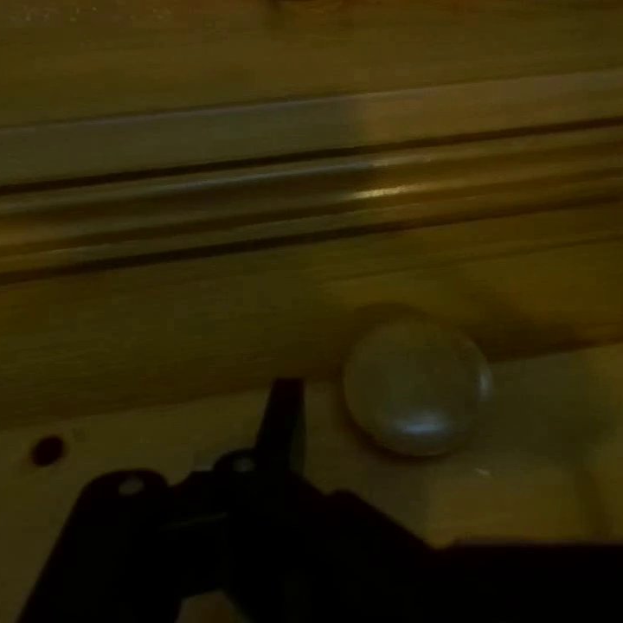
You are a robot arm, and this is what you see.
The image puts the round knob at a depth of 7 inches.
